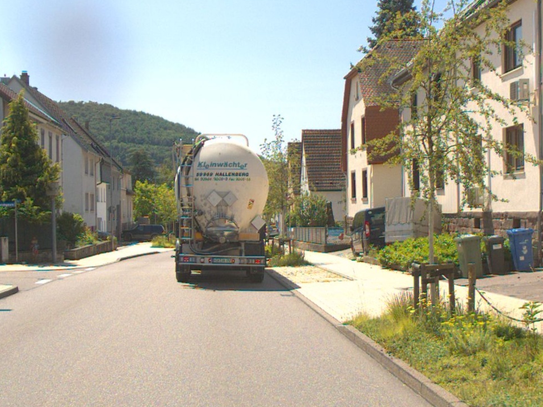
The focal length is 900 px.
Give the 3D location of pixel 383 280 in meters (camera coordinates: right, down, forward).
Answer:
(2.98, 1.97, 24.19)

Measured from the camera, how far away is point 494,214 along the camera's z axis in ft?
92.9

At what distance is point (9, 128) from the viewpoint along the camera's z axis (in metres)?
38.1

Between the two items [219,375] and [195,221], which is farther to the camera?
[195,221]

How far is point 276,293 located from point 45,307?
6.08m

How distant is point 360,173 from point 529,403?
1777 inches

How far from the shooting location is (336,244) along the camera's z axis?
4799cm

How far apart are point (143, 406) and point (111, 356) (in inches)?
123

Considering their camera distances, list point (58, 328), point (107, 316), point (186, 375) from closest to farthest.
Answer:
point (186, 375) < point (58, 328) < point (107, 316)

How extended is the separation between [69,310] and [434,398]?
33.7 ft

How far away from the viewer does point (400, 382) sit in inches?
365

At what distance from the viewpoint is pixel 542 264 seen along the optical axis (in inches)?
950

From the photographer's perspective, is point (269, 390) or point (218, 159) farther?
point (218, 159)

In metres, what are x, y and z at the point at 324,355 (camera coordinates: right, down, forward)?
(0.66, 1.79, 11.16)

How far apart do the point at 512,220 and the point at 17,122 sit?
21.5 metres

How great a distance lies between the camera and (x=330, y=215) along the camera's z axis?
234ft

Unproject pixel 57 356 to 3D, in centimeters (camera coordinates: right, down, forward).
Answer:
(-260, 177, 1081)

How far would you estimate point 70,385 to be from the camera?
29.1ft

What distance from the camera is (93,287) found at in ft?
76.6

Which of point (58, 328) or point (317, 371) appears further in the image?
point (58, 328)

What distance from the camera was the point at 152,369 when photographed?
390 inches

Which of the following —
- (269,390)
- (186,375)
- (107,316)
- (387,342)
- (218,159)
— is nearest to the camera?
(269,390)

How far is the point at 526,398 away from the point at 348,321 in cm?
743
